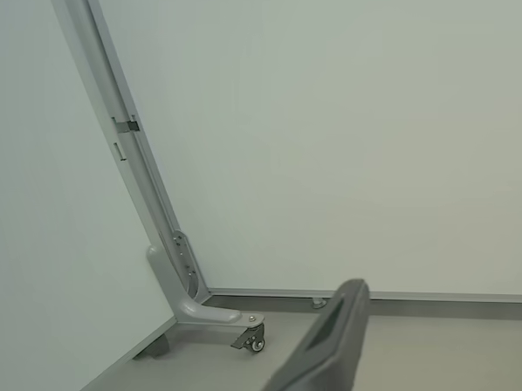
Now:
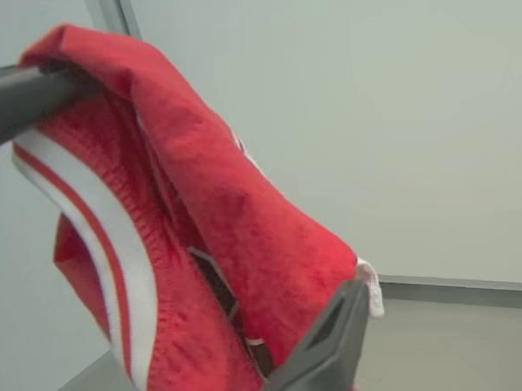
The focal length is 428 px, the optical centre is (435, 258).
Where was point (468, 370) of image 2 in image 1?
[457, 385]
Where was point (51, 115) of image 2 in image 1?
moved
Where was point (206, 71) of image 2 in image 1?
[186, 95]
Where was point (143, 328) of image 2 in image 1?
moved
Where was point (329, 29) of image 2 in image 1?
[307, 51]
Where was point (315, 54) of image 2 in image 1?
[294, 76]
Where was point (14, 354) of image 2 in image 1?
out of view
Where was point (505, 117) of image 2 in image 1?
[484, 132]
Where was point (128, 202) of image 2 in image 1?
moved
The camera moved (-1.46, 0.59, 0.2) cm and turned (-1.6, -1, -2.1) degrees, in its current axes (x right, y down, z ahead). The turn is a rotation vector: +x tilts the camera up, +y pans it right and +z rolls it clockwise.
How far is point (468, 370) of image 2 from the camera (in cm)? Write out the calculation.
Match in image 1: (457, 385)
Lens distortion: small
With the camera's turn undone = (457, 385) rotated by (1.6, 1, 2.1) degrees = (460, 373)
Parallax in x = 460 − 468 = -8 px, too small to triangulate
Depth by eye ≈ 80.3 cm
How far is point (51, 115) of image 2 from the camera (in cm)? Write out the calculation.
Match in image 1: it moved, so can't triangulate
Depth by eye ≈ 14.0 cm
